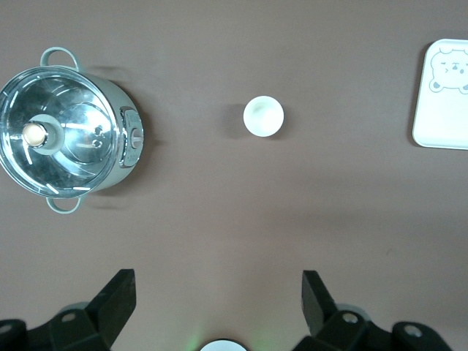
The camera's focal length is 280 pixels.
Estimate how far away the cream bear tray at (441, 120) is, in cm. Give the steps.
Actual size: about 22.1 cm
Edges: (440, 40), (440, 147)
Apparent size = 147 - 40 = 107 px
Depth = focal length * actual size / apparent size = 280 * 22.1 / 107 = 57.8 cm
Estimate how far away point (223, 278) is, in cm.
69.2
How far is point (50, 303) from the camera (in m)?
0.723
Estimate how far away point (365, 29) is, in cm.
59.1
